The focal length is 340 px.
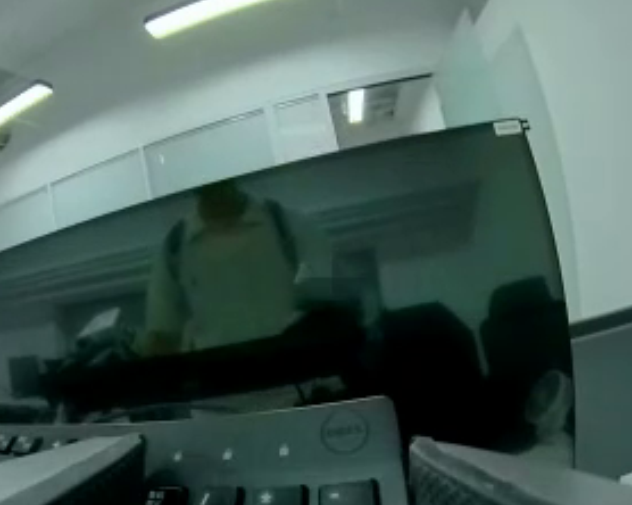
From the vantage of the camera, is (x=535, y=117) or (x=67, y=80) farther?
(x=67, y=80)

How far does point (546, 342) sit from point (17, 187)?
4329 mm

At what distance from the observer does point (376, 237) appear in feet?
0.781

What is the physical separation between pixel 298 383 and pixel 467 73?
8.104 feet

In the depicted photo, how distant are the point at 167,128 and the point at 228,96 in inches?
23.95

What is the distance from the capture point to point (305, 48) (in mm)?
2626

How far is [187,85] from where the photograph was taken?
2.694m

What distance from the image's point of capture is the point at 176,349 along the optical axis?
239 millimetres

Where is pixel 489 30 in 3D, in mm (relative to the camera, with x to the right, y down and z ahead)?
(1205, -1495, 2029)

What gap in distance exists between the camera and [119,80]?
2706 millimetres

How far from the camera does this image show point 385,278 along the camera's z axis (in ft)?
0.769

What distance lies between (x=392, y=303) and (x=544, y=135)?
2.053 m

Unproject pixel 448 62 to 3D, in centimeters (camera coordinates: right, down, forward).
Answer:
(97.7, -136.1, 227.0)

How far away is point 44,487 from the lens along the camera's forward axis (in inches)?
2.04

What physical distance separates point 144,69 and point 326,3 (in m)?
1.707

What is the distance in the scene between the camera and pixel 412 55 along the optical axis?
2577 mm

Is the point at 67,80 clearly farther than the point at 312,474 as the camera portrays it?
Yes

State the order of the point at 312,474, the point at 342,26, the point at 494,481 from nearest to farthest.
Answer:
the point at 494,481, the point at 312,474, the point at 342,26

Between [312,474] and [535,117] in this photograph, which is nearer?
[312,474]

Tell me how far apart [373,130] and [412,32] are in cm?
88.5

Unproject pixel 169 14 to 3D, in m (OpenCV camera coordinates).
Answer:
(-0.914, -1.582, 1.876)

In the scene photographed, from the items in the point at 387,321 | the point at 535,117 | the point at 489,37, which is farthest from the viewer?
the point at 489,37

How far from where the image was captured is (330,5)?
2588 millimetres
